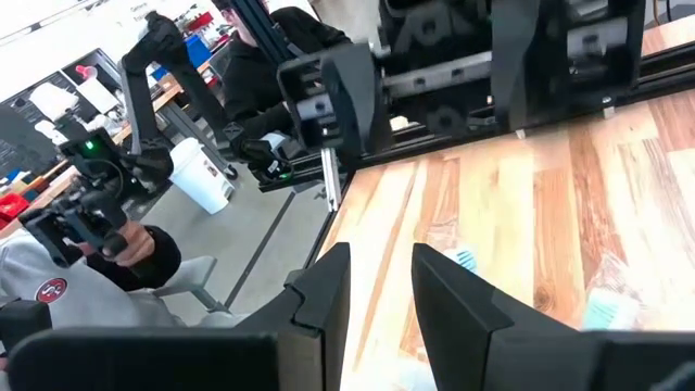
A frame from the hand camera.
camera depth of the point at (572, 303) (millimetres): 322
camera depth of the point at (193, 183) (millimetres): 3069
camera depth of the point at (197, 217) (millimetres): 3400
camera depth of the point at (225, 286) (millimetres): 2268
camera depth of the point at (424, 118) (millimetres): 210
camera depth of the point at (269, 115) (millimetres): 1387
